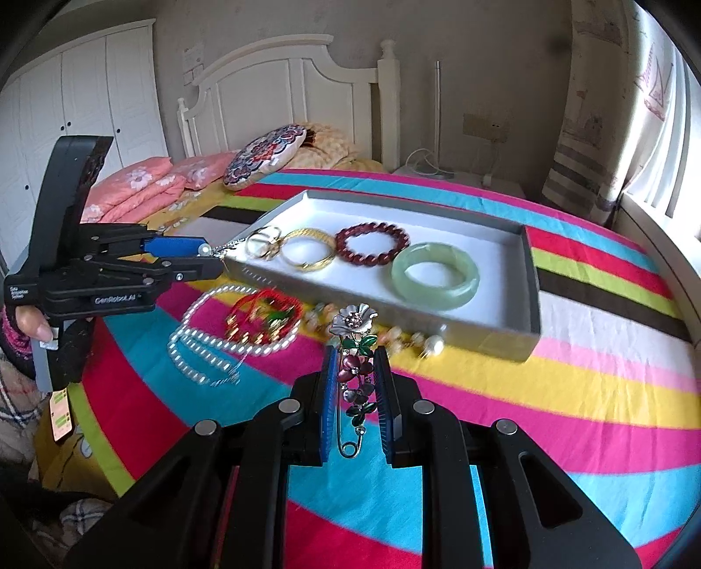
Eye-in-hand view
Who's farther from the camera here, the spot at pixel [273, 371] or the spot at pixel [420, 195]?

The spot at pixel [420, 195].

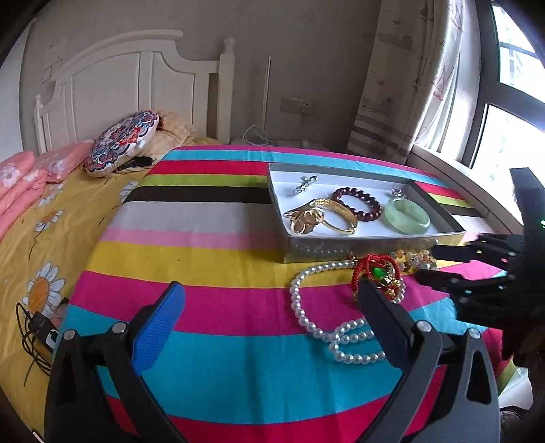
Who's farther from the camera here, the spot at pixel [382, 299] or the spot at pixel [364, 183]?

The spot at pixel [364, 183].

